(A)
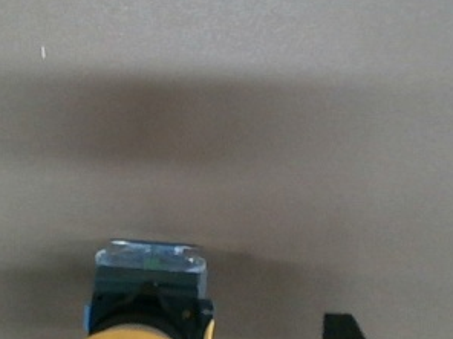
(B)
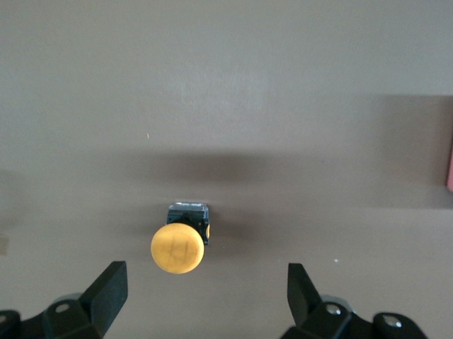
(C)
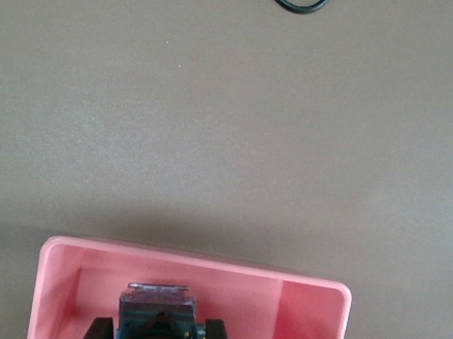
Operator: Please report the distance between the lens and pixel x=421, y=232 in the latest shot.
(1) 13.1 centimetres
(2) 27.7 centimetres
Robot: 2
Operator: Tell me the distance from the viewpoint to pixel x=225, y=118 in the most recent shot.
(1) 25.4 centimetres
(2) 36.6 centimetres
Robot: 1
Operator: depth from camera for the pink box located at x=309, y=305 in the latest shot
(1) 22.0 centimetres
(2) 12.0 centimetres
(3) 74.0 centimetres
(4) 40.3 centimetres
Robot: 1
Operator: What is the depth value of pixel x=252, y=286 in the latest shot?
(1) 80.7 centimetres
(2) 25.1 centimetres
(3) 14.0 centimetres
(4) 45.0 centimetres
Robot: 2
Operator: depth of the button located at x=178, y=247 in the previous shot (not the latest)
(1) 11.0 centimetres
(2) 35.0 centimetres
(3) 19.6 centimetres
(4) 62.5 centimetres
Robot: 3
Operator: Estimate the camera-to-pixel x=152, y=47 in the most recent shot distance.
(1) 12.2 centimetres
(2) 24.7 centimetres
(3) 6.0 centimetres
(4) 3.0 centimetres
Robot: 2
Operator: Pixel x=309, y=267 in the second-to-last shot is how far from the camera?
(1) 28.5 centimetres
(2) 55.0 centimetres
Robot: 1
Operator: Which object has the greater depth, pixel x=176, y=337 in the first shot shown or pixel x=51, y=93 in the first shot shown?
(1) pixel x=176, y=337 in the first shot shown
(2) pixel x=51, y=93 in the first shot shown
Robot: 2
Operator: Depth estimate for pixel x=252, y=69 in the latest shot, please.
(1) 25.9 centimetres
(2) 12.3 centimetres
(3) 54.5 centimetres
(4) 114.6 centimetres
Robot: 1
